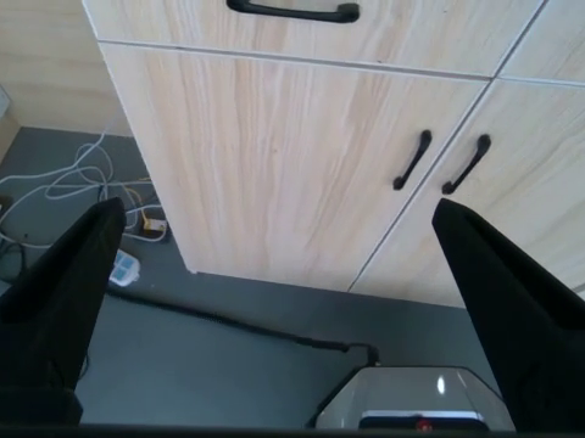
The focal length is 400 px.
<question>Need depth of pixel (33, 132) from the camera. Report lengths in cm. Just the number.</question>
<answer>123.1</answer>
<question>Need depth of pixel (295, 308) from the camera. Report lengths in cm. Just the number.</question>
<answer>107.6</answer>
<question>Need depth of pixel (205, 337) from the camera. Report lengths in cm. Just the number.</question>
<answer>101.8</answer>
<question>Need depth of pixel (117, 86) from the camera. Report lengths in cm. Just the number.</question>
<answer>50.1</answer>
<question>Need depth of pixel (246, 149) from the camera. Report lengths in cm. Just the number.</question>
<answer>59.1</answer>
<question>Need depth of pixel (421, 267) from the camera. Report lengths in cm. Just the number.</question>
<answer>89.8</answer>
